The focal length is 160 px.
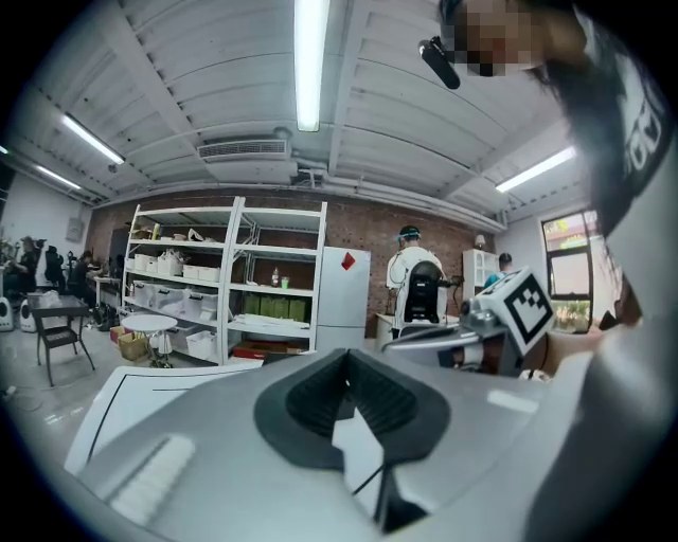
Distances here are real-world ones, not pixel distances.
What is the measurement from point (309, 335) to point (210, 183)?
2.85 m

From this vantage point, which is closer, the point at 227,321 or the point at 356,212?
the point at 227,321

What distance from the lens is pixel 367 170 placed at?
2.24 meters

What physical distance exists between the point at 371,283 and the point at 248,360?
192.0 centimetres

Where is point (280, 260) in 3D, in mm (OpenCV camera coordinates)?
(-875, -134, 2194)

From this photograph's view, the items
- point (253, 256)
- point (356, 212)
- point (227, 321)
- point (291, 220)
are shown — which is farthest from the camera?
point (356, 212)

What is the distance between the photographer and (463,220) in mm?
2592

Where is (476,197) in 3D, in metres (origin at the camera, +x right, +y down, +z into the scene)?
(2.540, -1.380, 2.332)

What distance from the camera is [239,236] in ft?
7.01

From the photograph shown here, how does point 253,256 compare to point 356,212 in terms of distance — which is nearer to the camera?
point 253,256

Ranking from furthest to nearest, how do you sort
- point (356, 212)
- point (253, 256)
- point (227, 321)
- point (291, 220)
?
point (356, 212) → point (253, 256) → point (291, 220) → point (227, 321)

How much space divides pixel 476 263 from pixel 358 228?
220.4cm

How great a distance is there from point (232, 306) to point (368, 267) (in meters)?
1.82

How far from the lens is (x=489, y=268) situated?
242.2cm

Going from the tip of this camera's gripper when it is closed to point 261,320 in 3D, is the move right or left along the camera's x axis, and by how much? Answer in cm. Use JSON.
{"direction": "left", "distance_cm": 88.6}

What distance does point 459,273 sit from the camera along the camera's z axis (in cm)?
261.2

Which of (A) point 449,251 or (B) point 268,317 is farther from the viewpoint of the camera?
(A) point 449,251

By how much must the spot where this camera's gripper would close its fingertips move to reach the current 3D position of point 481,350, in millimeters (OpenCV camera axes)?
(138, 31, 14)

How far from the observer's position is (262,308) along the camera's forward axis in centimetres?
174.2

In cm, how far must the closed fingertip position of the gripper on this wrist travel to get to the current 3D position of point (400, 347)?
6.8

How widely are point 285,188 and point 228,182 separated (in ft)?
3.31

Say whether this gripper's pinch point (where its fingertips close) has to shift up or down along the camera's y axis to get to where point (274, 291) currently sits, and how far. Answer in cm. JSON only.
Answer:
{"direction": "down", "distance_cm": 16.4}

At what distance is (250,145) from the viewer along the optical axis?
1.50 metres

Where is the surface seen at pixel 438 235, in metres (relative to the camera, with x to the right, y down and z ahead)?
(1.760, -0.636, 2.625)

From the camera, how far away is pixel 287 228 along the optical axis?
219.4cm

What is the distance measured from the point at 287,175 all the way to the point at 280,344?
232.0 centimetres

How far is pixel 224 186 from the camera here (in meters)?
2.10
